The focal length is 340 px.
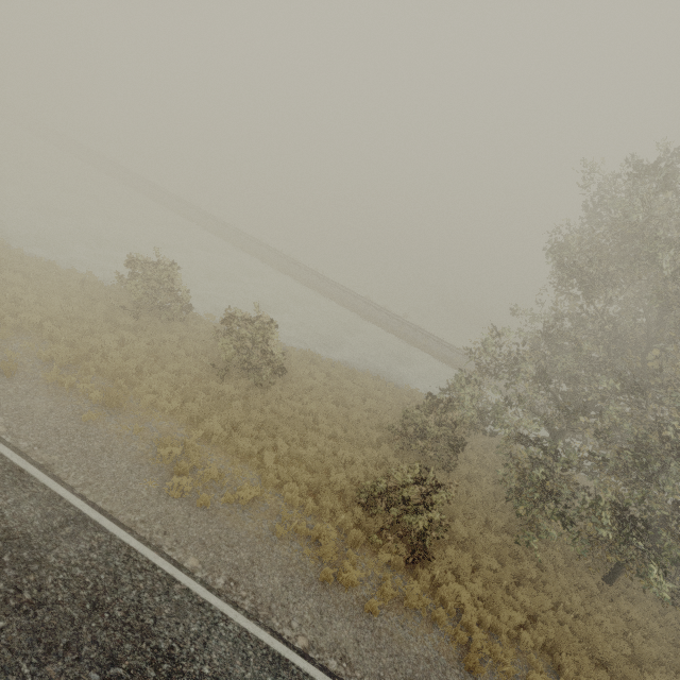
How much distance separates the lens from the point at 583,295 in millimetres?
12961

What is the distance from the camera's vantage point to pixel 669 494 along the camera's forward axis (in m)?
10.3

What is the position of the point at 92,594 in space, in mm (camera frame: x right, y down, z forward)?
(-4626, 4765, 6367)

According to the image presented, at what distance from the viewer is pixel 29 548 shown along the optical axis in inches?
258

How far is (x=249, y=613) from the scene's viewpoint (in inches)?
289

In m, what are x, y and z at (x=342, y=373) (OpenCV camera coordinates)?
(0.15, 1.91, 19.36)

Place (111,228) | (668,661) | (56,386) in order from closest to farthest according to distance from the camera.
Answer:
(56,386)
(668,661)
(111,228)

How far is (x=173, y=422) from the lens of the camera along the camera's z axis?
11.3m

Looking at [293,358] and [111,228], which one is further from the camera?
[111,228]

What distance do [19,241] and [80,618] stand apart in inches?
775

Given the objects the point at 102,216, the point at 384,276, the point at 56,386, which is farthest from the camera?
the point at 384,276

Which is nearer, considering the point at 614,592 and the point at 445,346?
the point at 614,592

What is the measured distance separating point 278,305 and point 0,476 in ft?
66.8

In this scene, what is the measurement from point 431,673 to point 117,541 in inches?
306

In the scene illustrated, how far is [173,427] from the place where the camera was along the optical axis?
11023 mm

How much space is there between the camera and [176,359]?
45.0 feet

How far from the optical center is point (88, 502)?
309 inches

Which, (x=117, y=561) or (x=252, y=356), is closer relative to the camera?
(x=117, y=561)

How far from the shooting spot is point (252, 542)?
8.80m

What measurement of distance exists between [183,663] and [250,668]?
1.24 m

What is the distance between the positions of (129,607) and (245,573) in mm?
2453
